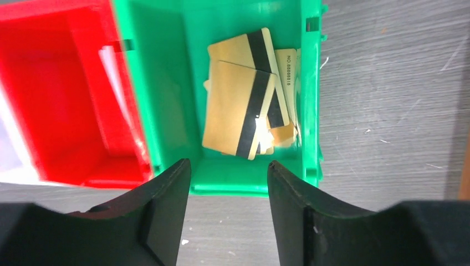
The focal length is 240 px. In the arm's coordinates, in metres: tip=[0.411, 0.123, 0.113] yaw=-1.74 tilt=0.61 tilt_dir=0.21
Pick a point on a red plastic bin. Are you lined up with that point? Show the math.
Red plastic bin: pixel (87, 147)
Spot straight below the gripper: (250, 129)
Offset right in the picture ≈ -0.172 m
Offset up in the picture ≈ -0.026 m
Picture right, in the arm's axes = (cos(yaw), sin(yaw)) = (cos(-1.74), sin(-1.74)) = (-0.168, -0.986)
Picture up, in the arm's axes = (-sin(yaw), cos(yaw)) = (0.986, -0.168)
Move = offset right × picture right + offset up × picture up = -0.172 × (-0.168, -0.986) + (-0.026) × (0.986, -0.168) = (0.003, 0.174) m
New position = tip + move = (0.411, 0.123) + (0.003, 0.174) = (0.414, 0.297) m
Length of the move = √(0.003² + 0.174²) = 0.174 m
Lined up (within 0.02 m)? 0.174 ≥ 0.02, so no
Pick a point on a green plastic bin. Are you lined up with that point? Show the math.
Green plastic bin: pixel (170, 29)
Spot straight below the gripper: (250, 129)
Offset right in the picture ≈ -0.061 m
Offset up in the picture ≈ 0.086 m
Picture right, in the arm's axes = (cos(yaw), sin(yaw)) = (cos(-1.74), sin(-1.74)) = (-0.168, -0.986)
Picture up, in the arm's axes = (-sin(yaw), cos(yaw)) = (0.986, -0.168)
Move = offset right × picture right + offset up × picture up = -0.061 × (-0.168, -0.986) + 0.086 × (0.986, -0.168) = (0.095, 0.046) m
New position = tip + move = (0.411, 0.123) + (0.095, 0.046) = (0.506, 0.169) m
Length of the move = √(0.095² + 0.046²) = 0.106 m
Lined up (within 0.02 m)? 0.106 ≥ 0.02, so no
